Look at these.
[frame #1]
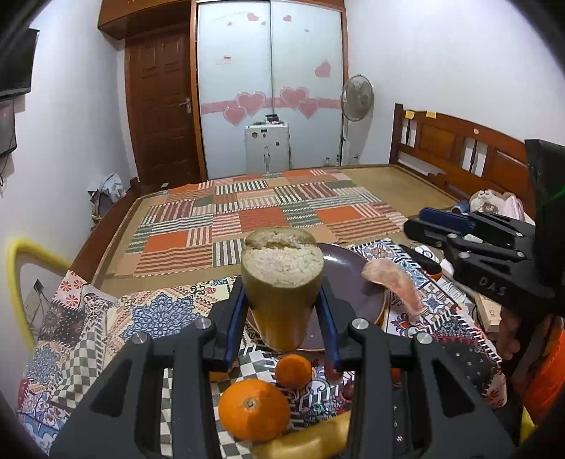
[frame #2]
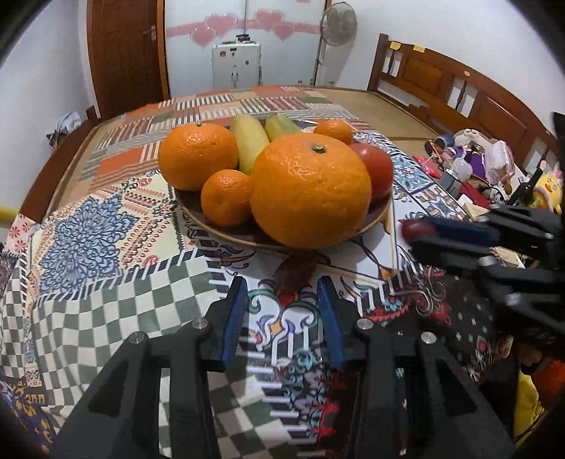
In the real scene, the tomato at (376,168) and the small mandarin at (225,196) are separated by 0.104 m, point to point.
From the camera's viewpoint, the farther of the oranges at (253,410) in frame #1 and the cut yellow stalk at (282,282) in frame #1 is the oranges.
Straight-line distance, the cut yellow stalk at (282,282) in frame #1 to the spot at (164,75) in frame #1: 2.809 m.
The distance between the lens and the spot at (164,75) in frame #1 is 1.770 m.
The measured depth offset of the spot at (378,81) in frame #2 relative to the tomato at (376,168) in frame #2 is 1.122 m.
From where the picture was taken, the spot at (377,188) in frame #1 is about 1.127 m away.
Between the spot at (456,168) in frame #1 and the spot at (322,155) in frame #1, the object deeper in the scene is the spot at (322,155) in frame #1.
